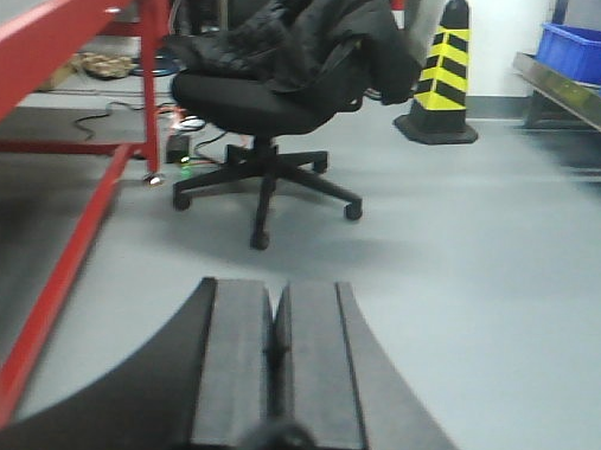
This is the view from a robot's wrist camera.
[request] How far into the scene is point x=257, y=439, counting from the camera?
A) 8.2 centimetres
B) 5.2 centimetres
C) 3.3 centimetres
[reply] A)
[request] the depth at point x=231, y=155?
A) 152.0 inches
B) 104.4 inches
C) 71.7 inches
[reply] C)
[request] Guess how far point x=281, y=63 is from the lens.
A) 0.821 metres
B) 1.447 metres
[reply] B)
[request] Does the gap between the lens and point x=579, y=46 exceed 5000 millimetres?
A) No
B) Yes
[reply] A)
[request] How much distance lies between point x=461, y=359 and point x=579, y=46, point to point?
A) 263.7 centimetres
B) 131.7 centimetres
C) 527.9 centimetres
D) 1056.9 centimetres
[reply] B)
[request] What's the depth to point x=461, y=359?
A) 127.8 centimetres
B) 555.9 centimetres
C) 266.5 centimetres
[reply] A)
